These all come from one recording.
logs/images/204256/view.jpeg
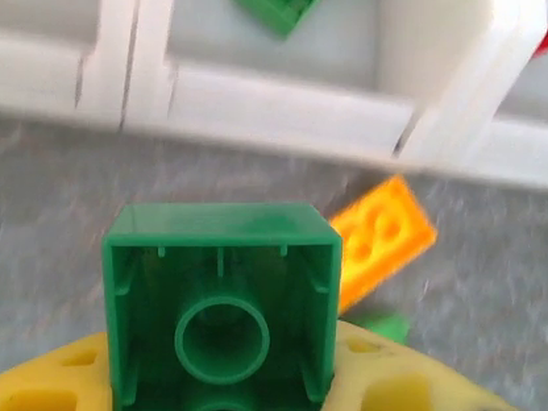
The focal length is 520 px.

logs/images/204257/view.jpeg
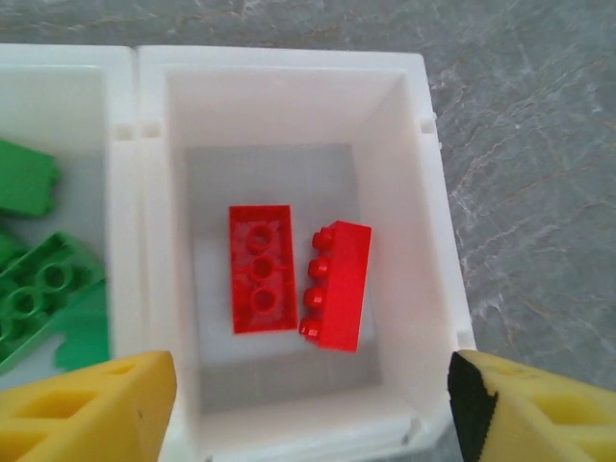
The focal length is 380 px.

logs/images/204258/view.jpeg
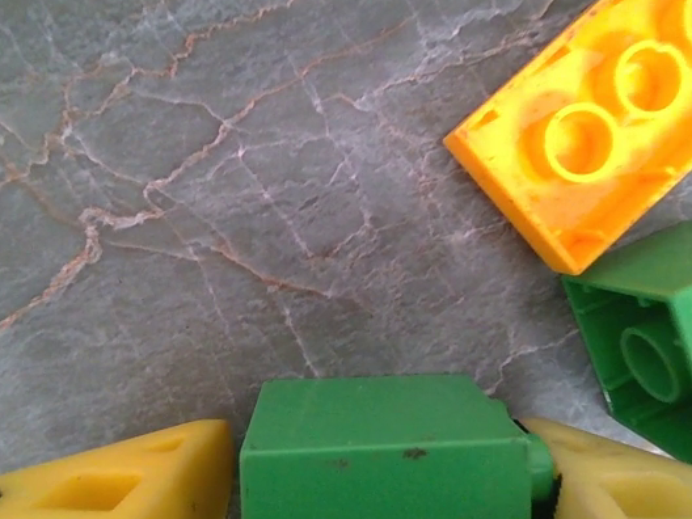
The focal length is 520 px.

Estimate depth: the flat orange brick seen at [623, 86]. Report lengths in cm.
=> 8.8
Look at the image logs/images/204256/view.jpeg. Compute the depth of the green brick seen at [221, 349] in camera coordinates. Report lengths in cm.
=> 7.3
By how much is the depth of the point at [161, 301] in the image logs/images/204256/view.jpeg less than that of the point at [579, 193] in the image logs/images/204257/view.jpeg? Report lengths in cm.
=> 18.8
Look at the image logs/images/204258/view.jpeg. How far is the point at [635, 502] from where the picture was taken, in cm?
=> 7.0
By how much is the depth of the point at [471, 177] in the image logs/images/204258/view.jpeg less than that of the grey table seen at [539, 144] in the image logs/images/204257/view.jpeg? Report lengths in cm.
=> 17.1
